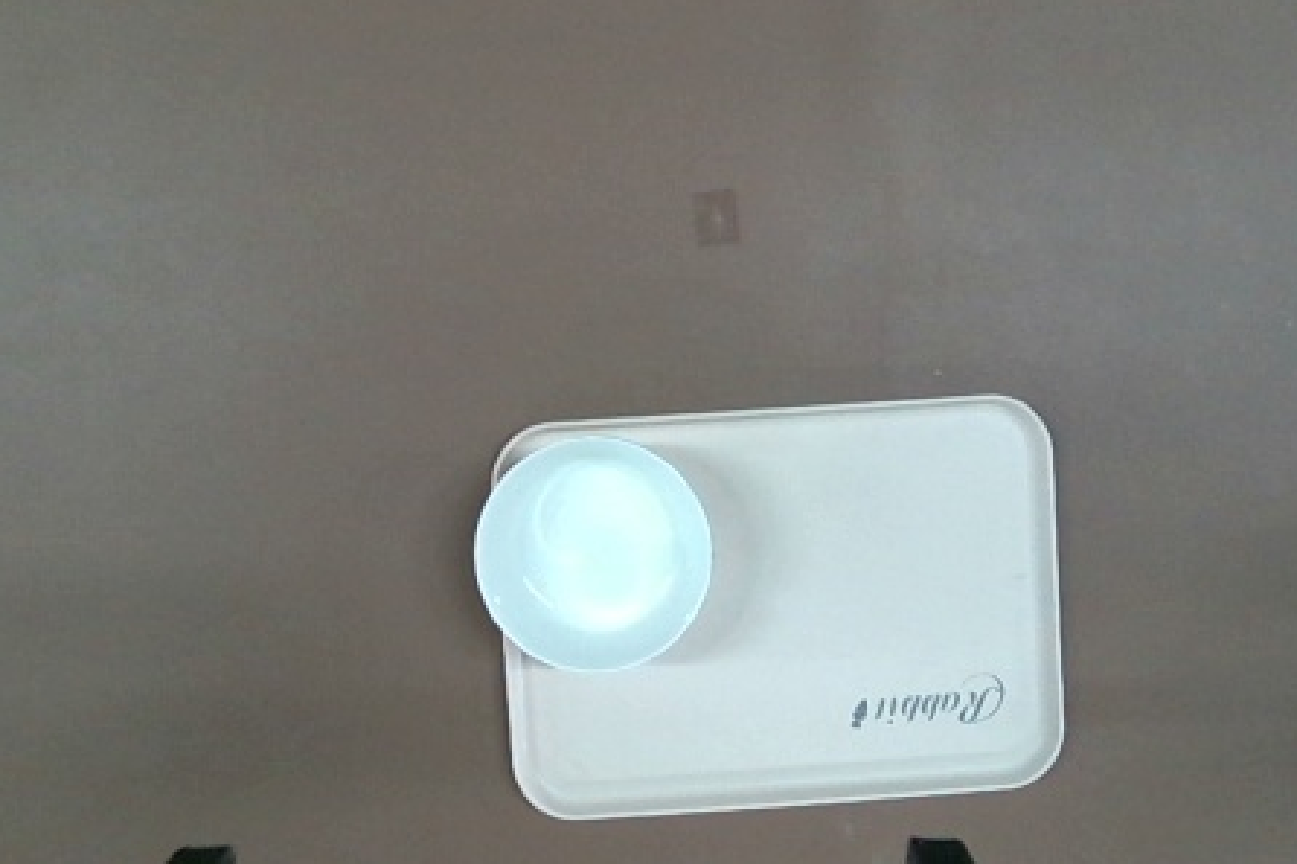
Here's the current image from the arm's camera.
3D dist the tray at (x=868, y=656) to the white bowl at (x=591, y=548) (centimeters): 17
the white bowl span across (centimeters): 12
lens-to-white bowl distance (centimeters): 60
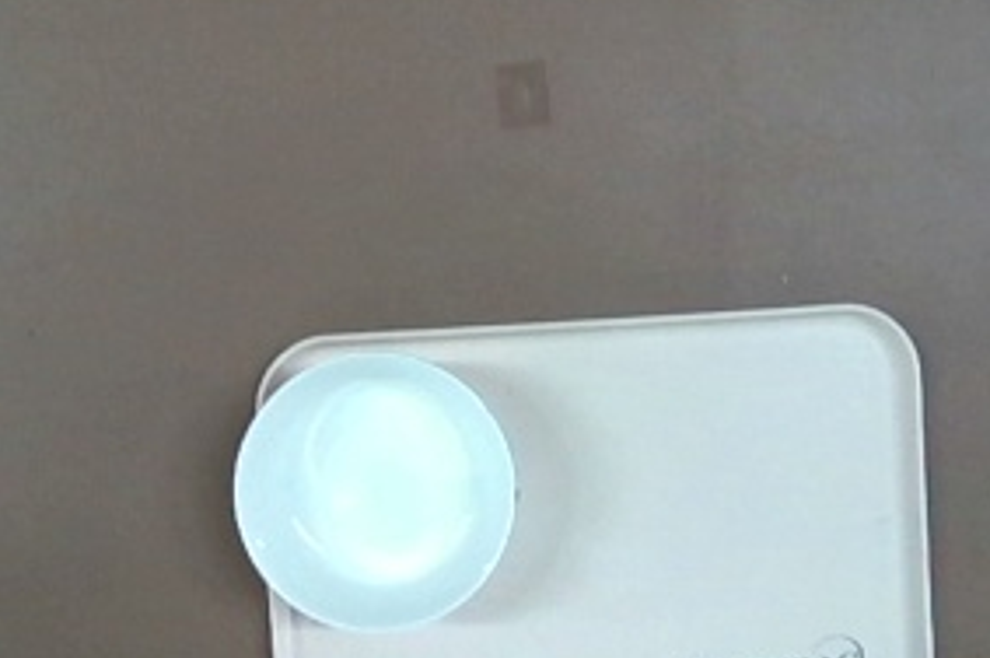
lens-to-white bowl distance (centimeters): 61
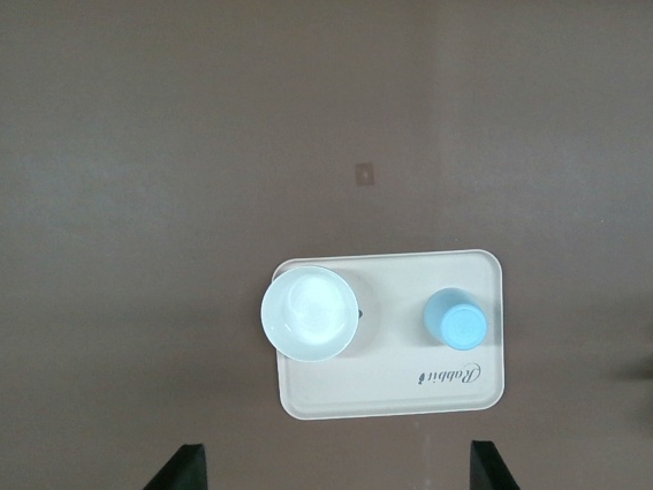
lens-to-light blue cup at (x=455, y=322) distance (centimeters): 50
